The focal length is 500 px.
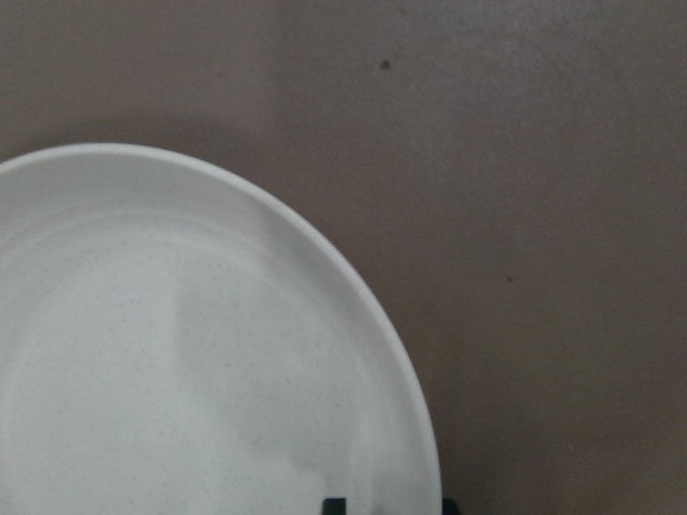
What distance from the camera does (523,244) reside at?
14.8 cm

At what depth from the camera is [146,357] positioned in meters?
0.167

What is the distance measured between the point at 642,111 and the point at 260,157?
11.3 centimetres

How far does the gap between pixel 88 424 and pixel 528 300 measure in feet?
0.504

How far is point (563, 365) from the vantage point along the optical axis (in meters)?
0.148

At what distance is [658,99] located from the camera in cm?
13.9

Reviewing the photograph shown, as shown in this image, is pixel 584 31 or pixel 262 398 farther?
pixel 262 398

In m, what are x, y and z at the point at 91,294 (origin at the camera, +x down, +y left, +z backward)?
(0.013, 0.085, -0.167)

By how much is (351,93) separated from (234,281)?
6.9 cm

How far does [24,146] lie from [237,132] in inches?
3.08

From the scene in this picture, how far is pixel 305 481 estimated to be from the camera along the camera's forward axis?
16.0 cm

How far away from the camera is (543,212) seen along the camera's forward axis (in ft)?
0.480

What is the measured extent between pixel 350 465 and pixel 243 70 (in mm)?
129

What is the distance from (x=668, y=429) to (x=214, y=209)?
149 mm

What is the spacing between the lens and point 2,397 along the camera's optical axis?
0.176 meters

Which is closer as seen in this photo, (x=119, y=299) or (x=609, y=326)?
(x=609, y=326)

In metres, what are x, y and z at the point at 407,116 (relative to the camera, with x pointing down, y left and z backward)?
(-0.042, -0.019, -0.151)

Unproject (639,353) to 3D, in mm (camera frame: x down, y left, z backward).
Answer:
(29, -86, -145)

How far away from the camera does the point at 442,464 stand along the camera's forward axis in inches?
6.15

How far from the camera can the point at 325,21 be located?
6.00 inches
